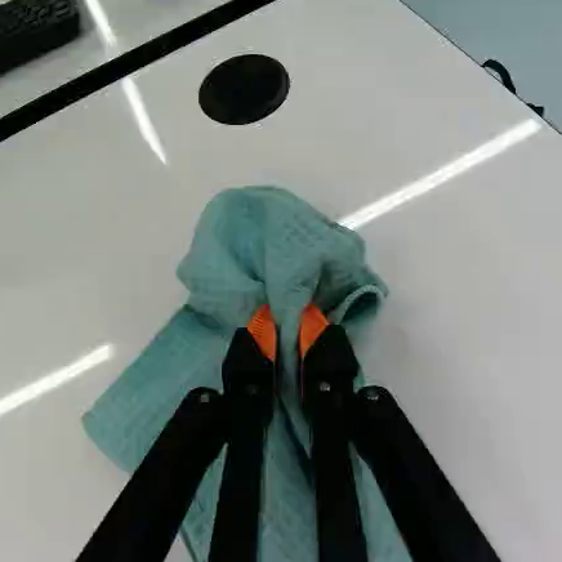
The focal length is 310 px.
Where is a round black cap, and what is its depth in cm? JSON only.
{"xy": [242, 90], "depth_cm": 29.6}
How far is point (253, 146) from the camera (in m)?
0.273
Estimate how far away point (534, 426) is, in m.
0.177
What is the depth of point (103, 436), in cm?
18.5
